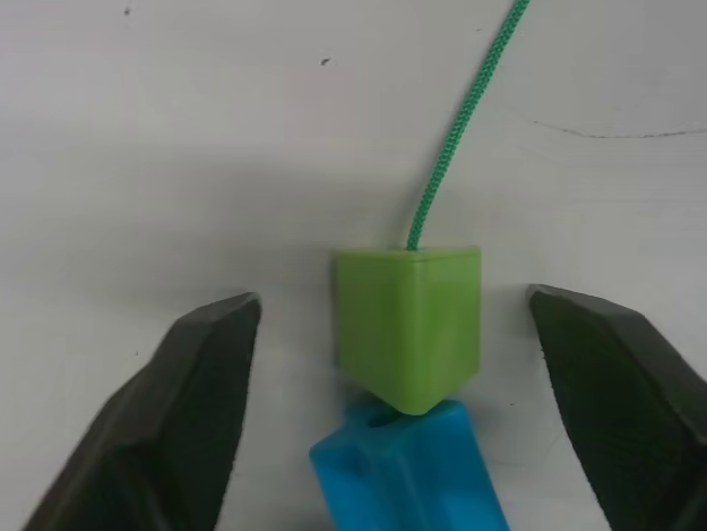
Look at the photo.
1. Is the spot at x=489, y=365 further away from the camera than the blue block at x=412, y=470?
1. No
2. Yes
2.
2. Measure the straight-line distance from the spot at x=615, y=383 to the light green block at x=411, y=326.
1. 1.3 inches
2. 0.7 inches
1.
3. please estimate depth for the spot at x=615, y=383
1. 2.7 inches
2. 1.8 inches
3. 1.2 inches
1.
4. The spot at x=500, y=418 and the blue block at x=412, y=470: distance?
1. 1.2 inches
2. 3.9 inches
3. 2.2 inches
1.
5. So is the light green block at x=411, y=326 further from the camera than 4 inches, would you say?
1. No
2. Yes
1.
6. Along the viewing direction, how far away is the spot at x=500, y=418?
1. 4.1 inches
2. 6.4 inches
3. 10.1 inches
1.
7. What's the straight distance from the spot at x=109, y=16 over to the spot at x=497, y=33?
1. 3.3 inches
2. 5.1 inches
1.
